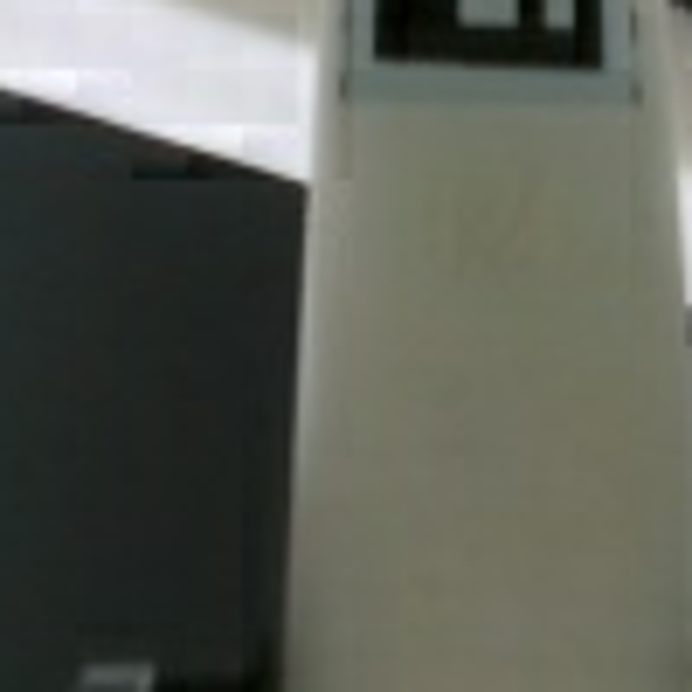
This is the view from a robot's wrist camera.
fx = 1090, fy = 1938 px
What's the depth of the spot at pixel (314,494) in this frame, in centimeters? Estimated at 8.3 centimeters.
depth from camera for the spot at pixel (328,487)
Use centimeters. I'd estimate 8.3 centimeters.
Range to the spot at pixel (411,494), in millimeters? 82 millimeters from the camera.
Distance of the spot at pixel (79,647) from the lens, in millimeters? About 356 millimeters from the camera.
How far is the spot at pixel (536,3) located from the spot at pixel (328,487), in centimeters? Straight line: 2.9 centimeters.
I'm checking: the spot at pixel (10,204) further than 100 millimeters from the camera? Yes
